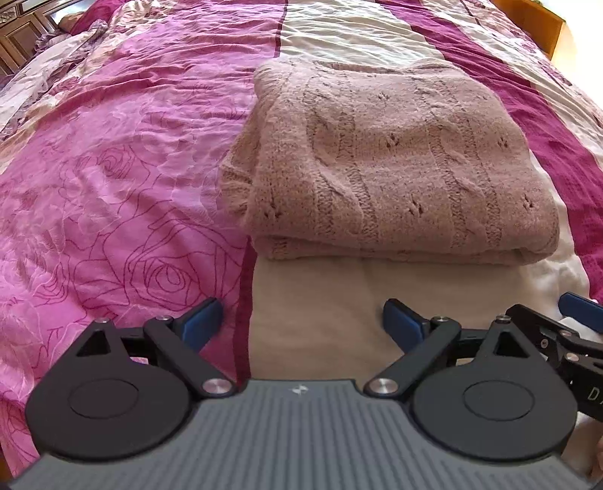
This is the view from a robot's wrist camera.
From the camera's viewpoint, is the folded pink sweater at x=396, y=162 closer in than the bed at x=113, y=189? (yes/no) Yes
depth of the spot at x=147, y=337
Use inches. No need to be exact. 3 inches
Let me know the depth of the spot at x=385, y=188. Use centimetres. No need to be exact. 14 centimetres
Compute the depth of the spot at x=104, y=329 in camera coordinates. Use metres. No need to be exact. 0.08 metres
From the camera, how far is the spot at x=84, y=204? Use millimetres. 183 millimetres
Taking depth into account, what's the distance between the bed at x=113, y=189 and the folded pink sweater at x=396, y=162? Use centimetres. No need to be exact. 22 centimetres
